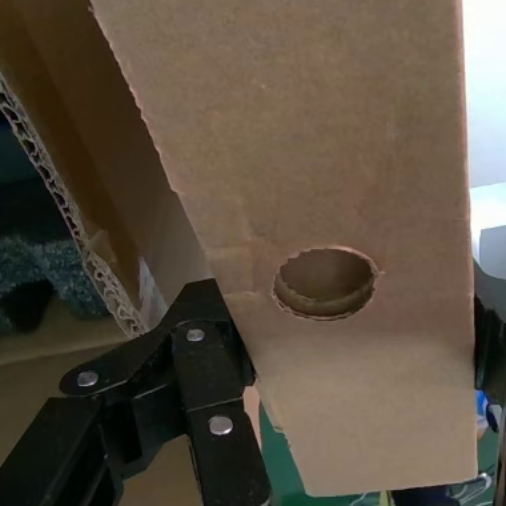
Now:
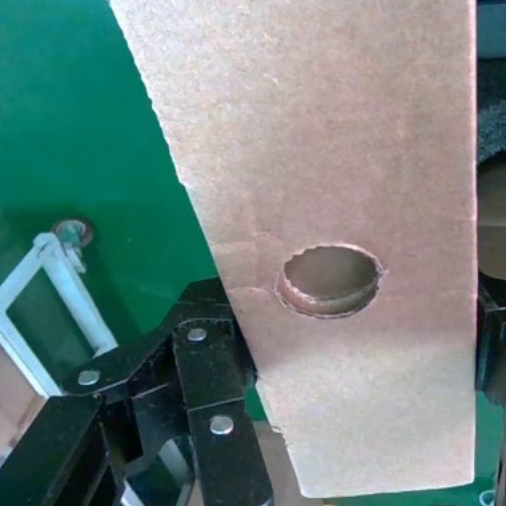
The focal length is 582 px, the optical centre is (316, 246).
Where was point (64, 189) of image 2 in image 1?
out of view
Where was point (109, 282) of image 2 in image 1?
out of view
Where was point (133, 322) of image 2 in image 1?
out of view
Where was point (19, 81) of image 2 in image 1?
out of view
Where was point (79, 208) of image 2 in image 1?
out of view
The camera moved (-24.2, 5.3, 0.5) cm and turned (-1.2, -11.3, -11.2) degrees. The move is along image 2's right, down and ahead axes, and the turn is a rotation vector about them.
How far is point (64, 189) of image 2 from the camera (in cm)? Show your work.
Match in image 1: out of view, so can't triangulate
Estimated depth ≈ 144.2 cm
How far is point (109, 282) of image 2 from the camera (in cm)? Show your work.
Match in image 1: out of view, so can't triangulate
Estimated depth ≈ 165.7 cm
